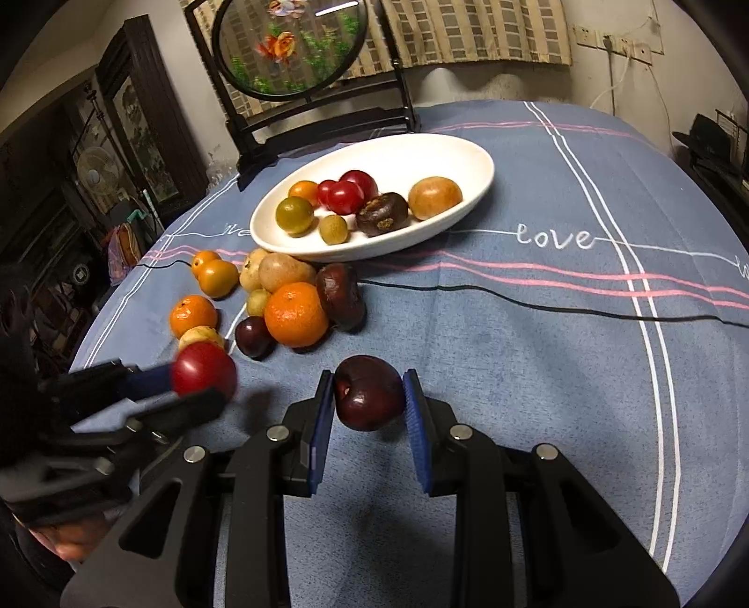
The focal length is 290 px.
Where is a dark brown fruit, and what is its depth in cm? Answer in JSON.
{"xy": [370, 397], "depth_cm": 10.2}
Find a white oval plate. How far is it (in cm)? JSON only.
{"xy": [396, 161], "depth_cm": 33.0}
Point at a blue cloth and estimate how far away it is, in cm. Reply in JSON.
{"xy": [583, 207], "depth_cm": 19.4}
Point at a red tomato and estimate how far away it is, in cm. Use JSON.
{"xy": [347, 197], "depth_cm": 23.0}
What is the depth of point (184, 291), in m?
0.287
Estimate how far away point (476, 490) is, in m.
0.054
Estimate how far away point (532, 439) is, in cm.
10.9
